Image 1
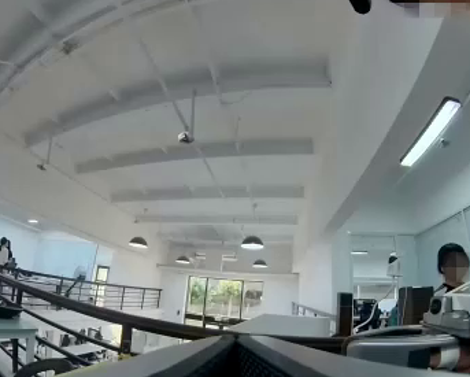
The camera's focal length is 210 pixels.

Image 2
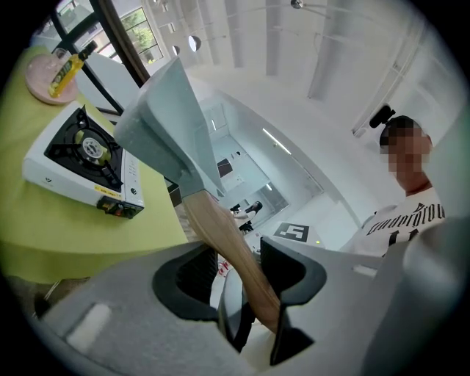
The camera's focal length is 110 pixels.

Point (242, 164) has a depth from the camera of 3.72 meters.
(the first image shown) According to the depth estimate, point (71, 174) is 4.46 meters from the camera.
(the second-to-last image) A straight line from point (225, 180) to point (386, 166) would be 3.84 meters long.
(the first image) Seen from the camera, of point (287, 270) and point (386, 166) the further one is point (287, 270).
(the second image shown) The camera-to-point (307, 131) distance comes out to 1.47 meters.
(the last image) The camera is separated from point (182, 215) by 2.22 meters.
